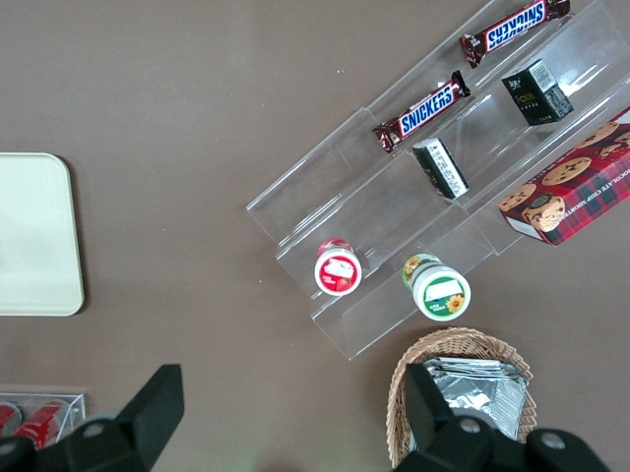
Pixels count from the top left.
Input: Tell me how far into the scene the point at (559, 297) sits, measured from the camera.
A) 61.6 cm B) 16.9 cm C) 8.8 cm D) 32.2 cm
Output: A) 61.6 cm
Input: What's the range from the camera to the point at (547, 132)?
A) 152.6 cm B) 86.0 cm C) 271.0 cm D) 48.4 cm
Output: D) 48.4 cm
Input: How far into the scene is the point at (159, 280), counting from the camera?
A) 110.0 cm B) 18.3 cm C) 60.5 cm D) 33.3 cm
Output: C) 60.5 cm
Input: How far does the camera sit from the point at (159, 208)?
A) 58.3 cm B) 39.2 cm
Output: A) 58.3 cm
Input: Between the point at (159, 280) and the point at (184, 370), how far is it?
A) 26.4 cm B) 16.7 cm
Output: B) 16.7 cm
